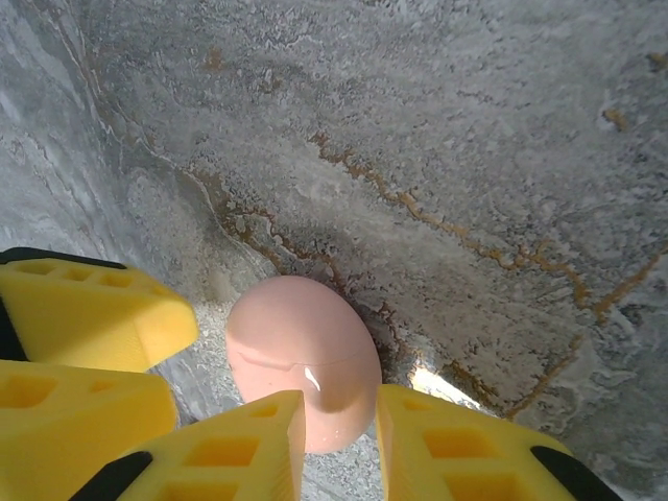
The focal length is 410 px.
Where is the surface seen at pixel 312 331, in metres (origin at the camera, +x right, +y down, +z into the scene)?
(-0.005, 0.019, 0.098)

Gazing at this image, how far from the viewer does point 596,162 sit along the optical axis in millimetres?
69

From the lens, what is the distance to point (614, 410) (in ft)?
0.25

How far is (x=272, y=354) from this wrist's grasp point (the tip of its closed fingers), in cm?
2.1

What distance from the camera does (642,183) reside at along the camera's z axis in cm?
6.6

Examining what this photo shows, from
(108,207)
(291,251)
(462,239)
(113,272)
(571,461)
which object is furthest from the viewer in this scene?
(108,207)

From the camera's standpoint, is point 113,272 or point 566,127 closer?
point 566,127

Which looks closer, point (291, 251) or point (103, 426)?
point (103, 426)

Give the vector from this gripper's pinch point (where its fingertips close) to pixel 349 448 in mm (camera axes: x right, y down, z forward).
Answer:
(3, 26, 33)

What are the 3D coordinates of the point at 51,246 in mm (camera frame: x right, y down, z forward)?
(-179, -3, 255)

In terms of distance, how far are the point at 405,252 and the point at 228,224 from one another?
6.6 cm

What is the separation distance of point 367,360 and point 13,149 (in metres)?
0.28

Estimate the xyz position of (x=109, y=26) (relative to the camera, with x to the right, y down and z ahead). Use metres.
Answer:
(-0.085, -0.084, 0.152)

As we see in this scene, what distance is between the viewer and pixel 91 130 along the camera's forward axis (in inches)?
7.14

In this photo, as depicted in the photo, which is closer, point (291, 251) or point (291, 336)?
point (291, 336)

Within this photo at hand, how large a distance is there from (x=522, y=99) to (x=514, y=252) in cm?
2.9

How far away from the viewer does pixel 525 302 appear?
8.2cm

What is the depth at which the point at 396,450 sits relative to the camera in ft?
0.22

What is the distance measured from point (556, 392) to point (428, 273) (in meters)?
0.04

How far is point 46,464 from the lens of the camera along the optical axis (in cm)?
8.0

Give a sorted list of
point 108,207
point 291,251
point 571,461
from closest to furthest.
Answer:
point 571,461 < point 291,251 < point 108,207

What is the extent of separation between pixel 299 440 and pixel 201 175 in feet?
0.30

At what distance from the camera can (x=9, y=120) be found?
243 mm

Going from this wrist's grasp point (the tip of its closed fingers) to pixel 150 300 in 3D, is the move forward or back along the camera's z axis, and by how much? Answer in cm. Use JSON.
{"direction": "forward", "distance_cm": 3.9}

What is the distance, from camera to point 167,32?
13.1 centimetres

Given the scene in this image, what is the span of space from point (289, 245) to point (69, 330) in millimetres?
72

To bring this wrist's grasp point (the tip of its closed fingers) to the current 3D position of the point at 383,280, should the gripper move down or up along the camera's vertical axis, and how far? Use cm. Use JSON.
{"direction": "up", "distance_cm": 2.8}
